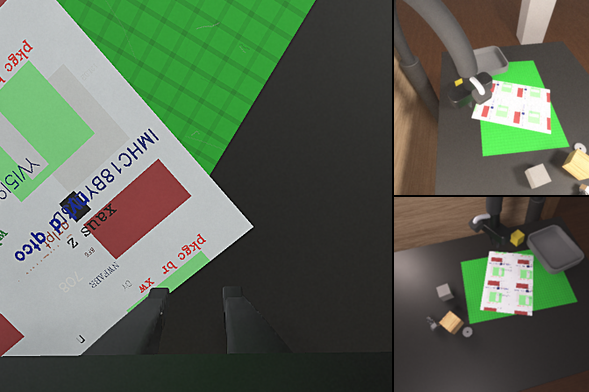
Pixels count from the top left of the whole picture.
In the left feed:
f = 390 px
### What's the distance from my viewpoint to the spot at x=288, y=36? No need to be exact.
0.18 meters

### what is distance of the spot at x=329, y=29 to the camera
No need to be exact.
0.17 meters

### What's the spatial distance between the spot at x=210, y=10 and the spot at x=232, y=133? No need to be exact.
0.06 meters

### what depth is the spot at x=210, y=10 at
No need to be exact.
0.18 meters

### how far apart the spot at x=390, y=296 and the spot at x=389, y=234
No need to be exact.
0.03 meters

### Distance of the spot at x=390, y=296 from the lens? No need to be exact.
0.20 meters

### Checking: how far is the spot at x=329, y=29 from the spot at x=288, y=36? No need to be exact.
0.02 meters

